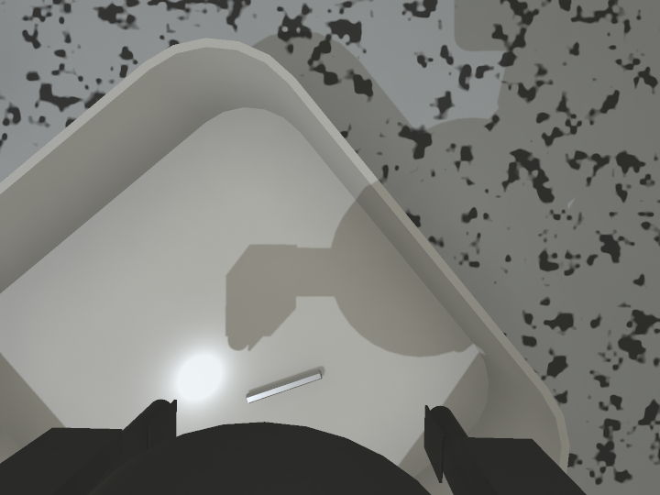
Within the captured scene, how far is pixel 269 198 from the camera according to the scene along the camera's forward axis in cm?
16.4

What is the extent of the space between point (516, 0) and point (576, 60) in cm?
4.0

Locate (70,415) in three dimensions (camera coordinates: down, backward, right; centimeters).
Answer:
(8.0, -16.6, -12.4)

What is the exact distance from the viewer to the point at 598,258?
171 millimetres

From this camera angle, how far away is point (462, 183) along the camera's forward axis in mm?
169

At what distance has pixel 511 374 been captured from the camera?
0.447 feet

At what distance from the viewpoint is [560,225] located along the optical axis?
170 millimetres

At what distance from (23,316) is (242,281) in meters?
0.10

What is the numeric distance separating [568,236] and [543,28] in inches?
3.95

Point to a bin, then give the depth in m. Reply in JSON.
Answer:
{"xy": [238, 276], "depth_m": 0.165}

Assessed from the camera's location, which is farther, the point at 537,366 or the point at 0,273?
the point at 537,366

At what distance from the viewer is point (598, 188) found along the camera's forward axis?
0.17m

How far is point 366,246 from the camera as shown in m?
0.17

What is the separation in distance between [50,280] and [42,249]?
16mm

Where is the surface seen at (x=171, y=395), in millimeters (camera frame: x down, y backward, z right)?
(71, -166, -76)

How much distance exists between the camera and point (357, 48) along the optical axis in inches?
6.53
